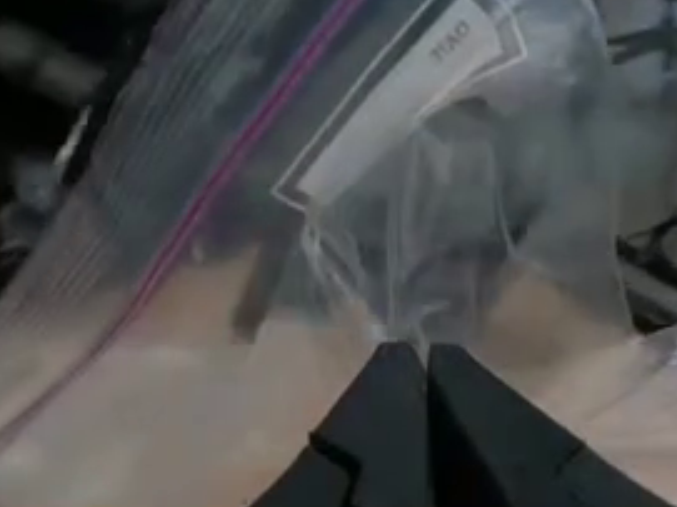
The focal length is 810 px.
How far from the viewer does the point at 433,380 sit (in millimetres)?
90

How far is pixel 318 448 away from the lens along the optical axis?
0.07 meters

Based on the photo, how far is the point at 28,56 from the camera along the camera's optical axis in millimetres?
247

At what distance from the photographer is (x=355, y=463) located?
0.231 ft

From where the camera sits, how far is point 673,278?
1961 millimetres

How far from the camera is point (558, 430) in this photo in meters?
0.08

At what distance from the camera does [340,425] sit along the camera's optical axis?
0.257ft

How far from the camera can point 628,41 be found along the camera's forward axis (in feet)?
10.96

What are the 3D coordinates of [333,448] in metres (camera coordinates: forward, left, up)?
(0.074, 0.000, -0.018)

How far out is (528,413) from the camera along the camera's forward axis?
80mm
